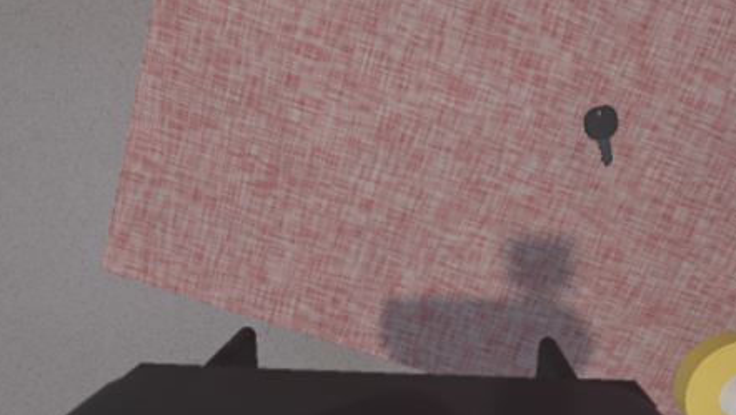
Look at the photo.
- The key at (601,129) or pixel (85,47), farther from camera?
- Pixel (85,47)
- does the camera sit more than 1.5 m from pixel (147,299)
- No
